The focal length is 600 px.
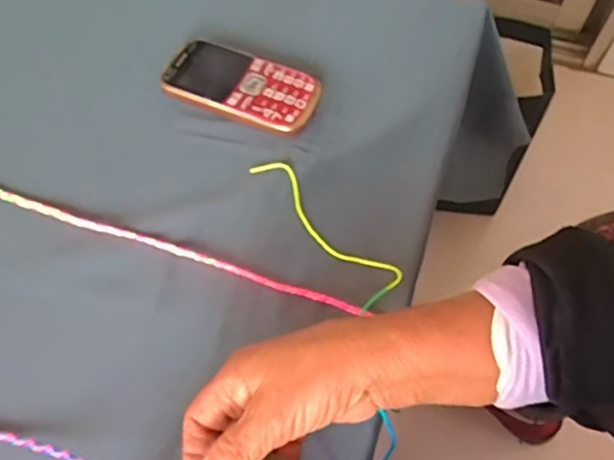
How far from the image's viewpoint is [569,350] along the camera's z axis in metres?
0.297

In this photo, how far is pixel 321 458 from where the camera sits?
1.200 feet

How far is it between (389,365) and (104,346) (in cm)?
21.1

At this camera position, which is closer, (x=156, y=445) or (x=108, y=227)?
(x=156, y=445)

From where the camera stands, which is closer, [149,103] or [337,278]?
[337,278]

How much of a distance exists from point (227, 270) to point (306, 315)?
66 mm

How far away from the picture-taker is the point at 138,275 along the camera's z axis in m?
0.430

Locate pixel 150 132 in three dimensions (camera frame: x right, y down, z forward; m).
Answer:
(-0.129, -0.081, 0.496)

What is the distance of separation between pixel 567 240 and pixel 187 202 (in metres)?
0.274

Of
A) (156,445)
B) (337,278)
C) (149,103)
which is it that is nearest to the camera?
(156,445)

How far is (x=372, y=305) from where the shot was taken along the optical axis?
42.0 centimetres

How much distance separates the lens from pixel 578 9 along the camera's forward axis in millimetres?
1500

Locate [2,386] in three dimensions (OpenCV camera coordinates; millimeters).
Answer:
(-197, 101, 389)

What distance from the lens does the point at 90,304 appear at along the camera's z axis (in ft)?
1.378

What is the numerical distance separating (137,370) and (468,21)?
41.2 centimetres

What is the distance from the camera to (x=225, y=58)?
519mm

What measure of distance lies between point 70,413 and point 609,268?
1.089ft

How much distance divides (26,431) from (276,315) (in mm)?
174

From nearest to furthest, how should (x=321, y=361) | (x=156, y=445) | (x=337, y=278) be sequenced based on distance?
1. (x=321, y=361)
2. (x=156, y=445)
3. (x=337, y=278)

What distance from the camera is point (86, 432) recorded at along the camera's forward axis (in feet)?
1.254

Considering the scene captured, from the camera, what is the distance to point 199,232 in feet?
1.483

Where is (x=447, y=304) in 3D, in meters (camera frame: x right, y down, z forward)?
(0.074, 0.040, 0.317)

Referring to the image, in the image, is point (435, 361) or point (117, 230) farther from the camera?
point (117, 230)
